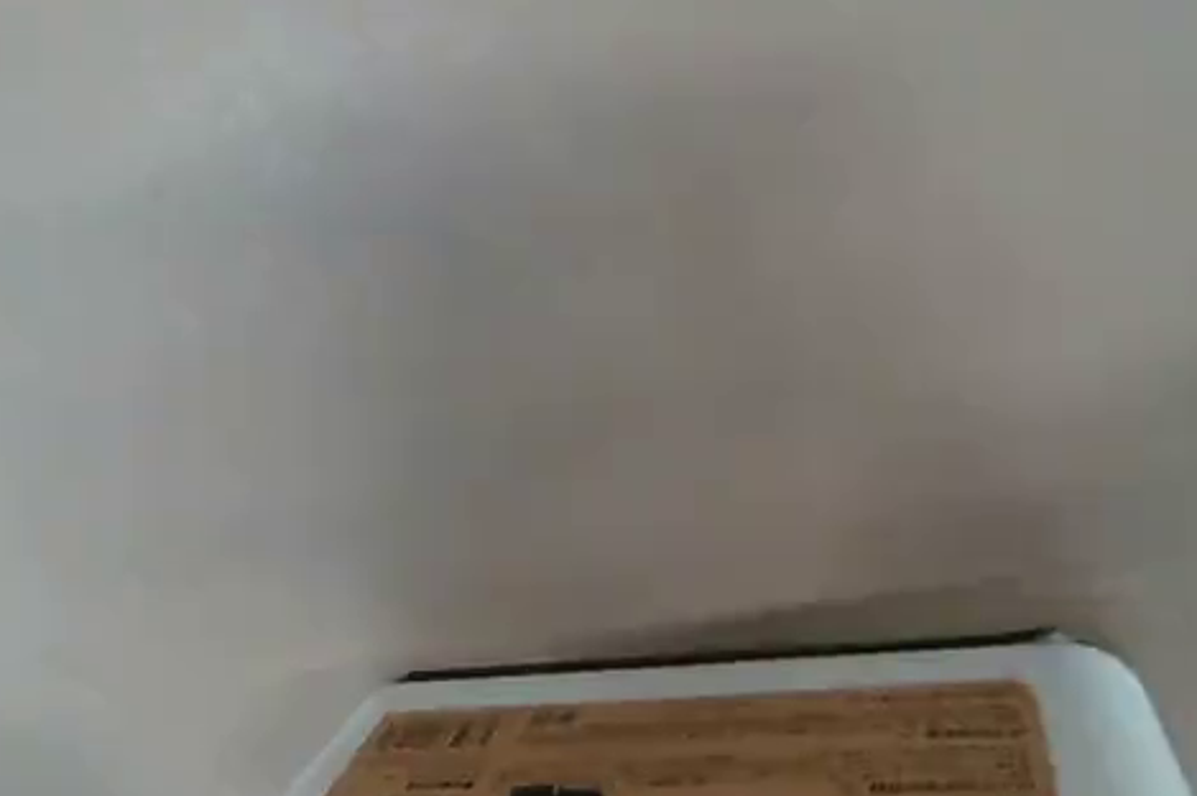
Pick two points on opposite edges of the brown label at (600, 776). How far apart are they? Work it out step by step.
Actual span ≈ 15.2 cm
Edges: (345, 770), (1052, 788)
Span in the image = √((1052 - 345)² + (788 - 770)²) = 707 px
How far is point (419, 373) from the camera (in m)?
0.233
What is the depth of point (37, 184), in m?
0.234
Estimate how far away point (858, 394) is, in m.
0.210
